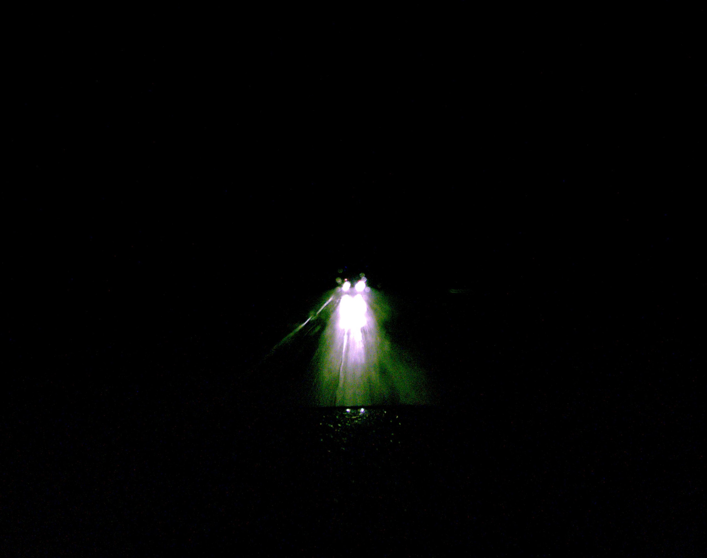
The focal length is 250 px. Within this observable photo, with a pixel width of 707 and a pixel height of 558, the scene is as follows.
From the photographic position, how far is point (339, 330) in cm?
821

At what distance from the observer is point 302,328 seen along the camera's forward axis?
8579 millimetres

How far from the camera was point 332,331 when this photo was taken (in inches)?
321

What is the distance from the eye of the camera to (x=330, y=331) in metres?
8.18

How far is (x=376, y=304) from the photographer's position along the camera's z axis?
1596 cm

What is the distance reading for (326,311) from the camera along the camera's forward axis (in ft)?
43.9

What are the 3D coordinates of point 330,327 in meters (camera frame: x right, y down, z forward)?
(-0.89, 1.64, 8.97)

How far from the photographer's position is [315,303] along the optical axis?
17091mm

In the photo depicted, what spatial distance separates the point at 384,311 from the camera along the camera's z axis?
12.8 metres

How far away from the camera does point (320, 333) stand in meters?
7.97

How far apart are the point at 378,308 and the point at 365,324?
4.86 m

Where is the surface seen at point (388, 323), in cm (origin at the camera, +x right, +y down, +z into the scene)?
(128, 156, 942)

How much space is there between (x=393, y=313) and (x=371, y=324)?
2922mm

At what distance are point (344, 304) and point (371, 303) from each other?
72.8 inches

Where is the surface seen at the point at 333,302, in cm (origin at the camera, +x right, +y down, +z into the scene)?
(-162, 155, 1892)
